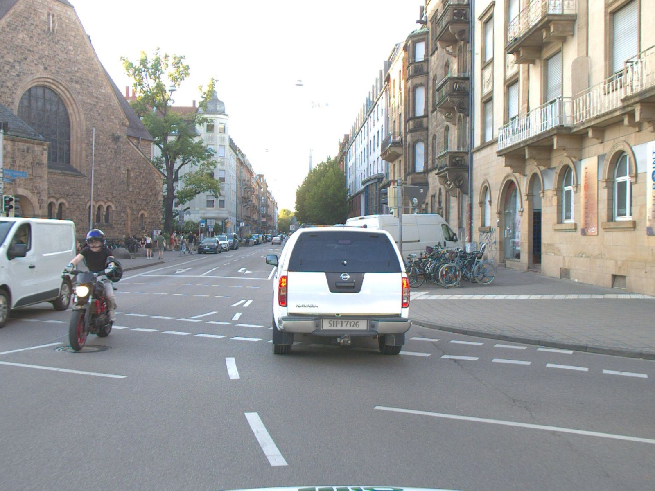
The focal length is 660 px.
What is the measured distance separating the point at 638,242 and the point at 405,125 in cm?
3584

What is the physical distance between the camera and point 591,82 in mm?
20059

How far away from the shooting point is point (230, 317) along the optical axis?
545 inches

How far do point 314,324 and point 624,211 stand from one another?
45.4 feet

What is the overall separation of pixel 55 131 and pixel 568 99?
40769 millimetres

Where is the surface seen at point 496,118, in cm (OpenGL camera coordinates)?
(750, 538, -2946)

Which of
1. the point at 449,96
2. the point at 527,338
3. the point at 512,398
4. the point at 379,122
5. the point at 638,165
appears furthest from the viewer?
the point at 379,122

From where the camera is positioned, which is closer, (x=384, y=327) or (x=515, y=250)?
(x=384, y=327)

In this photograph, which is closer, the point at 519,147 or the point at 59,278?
the point at 59,278

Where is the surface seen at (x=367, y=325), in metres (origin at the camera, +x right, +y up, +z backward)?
(0.50, -0.96, -8.40)

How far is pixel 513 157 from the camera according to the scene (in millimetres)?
25560

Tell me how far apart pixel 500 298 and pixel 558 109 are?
267 inches

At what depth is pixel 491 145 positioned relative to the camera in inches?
1180

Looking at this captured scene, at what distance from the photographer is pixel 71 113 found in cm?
5148

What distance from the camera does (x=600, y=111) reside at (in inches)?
714

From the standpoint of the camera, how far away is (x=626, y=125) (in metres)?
17.9

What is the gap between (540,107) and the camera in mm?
21308

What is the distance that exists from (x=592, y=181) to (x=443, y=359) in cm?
1294

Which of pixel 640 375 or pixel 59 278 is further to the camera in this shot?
pixel 59 278

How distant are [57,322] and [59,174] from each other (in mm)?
40778

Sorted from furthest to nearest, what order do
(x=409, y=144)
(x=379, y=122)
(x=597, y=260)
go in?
1. (x=379, y=122)
2. (x=409, y=144)
3. (x=597, y=260)

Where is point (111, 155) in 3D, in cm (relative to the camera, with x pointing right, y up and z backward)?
(-1813, 719, -5513)

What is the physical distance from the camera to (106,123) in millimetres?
54617
